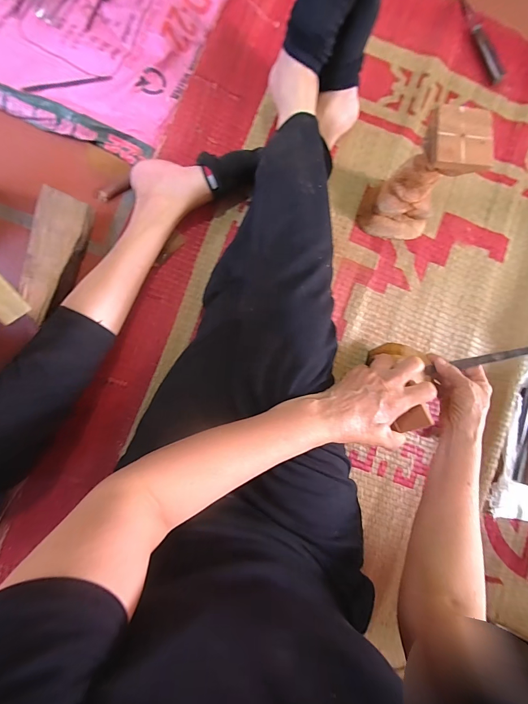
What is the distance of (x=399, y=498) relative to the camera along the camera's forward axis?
554 millimetres

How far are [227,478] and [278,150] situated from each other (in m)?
0.411

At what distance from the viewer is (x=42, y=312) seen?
1.479 ft

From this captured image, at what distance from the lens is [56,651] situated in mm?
148

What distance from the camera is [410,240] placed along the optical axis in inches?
22.58

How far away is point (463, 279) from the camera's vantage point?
582mm

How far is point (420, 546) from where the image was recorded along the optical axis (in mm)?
374

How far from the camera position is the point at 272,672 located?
189 mm

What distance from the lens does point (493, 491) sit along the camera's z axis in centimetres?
56.0

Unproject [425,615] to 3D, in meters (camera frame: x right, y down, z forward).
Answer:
(0.168, 0.273, 0.331)

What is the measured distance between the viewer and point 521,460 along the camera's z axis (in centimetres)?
57.0

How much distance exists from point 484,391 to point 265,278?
34.5cm

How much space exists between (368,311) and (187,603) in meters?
0.483

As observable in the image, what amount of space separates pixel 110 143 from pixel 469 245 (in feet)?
2.099

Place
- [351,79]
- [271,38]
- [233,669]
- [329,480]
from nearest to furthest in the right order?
[233,669] < [329,480] < [351,79] < [271,38]

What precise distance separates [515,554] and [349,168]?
747mm

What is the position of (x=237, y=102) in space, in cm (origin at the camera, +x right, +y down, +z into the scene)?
(-4.4, -41.6, 53.3)

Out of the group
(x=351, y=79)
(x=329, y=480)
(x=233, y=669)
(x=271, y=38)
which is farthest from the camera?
(x=271, y=38)

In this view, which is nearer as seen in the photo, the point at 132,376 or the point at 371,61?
the point at 132,376

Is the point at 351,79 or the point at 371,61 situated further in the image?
the point at 371,61

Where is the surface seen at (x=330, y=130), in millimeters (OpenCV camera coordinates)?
(104, -344, 497)

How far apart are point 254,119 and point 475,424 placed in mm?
583
